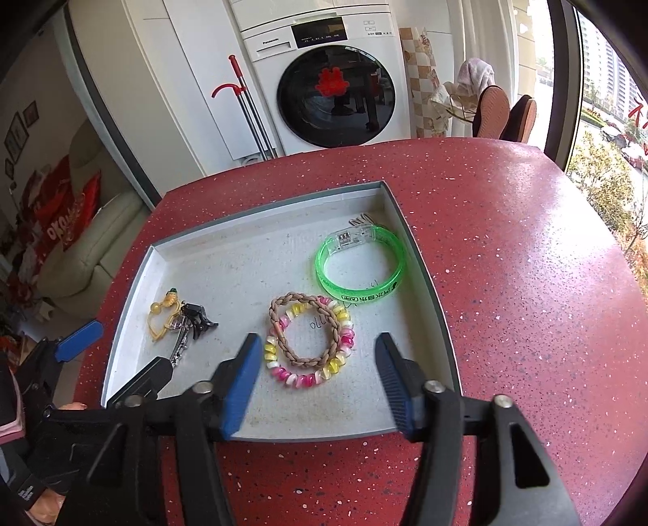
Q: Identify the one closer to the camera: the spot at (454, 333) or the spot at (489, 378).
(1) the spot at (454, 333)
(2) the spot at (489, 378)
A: 2
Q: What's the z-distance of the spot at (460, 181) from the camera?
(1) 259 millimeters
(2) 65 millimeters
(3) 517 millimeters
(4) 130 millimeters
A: 1
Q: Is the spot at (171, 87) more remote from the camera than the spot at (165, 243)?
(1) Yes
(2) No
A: 1
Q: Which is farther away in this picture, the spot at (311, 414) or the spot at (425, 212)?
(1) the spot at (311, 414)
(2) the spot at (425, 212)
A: 2
